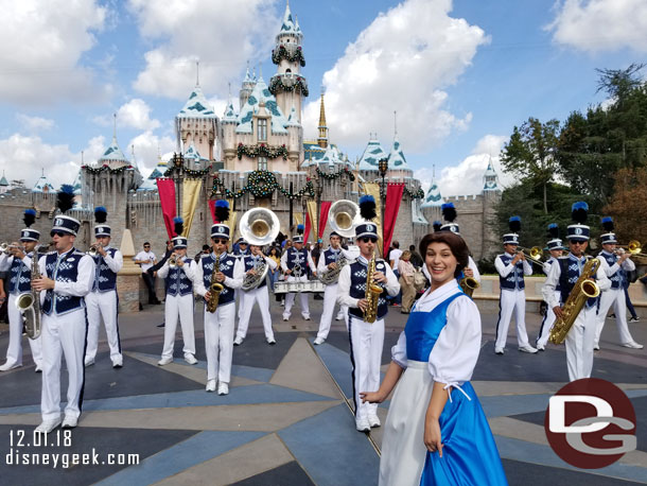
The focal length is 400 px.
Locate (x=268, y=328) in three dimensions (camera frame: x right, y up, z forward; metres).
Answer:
(-1.11, -1.74, 8.22)

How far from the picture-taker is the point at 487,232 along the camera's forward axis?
42281 millimetres

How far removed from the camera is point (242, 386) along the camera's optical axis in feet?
18.3

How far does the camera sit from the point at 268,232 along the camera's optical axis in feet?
25.9

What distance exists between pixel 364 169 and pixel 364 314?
35.8 m

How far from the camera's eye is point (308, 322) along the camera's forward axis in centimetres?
1056

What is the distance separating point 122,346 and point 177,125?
38807 mm

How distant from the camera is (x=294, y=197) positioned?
112 ft

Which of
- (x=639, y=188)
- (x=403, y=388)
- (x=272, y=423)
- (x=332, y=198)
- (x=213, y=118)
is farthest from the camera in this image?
(x=213, y=118)

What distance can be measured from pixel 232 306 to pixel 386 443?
12.0ft

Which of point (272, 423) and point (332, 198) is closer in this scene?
point (272, 423)

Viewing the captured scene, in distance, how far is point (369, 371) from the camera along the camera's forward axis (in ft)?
14.8

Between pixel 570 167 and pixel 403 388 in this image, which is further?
pixel 570 167

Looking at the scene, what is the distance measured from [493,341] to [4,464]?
26.4 feet

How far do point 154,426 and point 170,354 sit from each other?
2508mm

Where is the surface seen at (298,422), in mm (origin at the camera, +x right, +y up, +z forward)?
(-270, -1949, 4367)

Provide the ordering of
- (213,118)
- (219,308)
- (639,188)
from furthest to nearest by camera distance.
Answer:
(213,118), (639,188), (219,308)

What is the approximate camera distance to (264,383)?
18.7ft

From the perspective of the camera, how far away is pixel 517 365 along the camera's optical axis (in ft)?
22.0

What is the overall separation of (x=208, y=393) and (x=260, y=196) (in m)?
31.1

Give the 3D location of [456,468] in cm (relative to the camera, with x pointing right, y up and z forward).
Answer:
(66, -113, 201)

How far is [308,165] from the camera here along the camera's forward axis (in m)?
38.1

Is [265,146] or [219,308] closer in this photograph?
[219,308]
